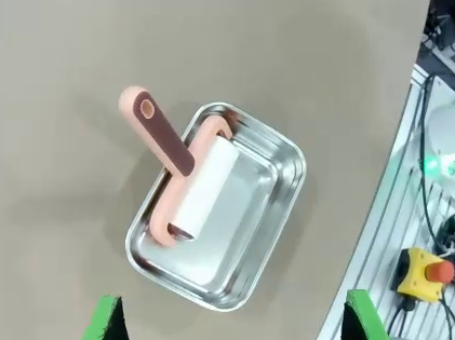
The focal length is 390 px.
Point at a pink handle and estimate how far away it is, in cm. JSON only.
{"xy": [138, 107], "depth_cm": 26.3}
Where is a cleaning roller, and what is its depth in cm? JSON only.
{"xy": [199, 166], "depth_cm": 36.6}
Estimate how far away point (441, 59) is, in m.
1.700
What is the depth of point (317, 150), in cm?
46.5
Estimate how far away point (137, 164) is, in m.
0.401
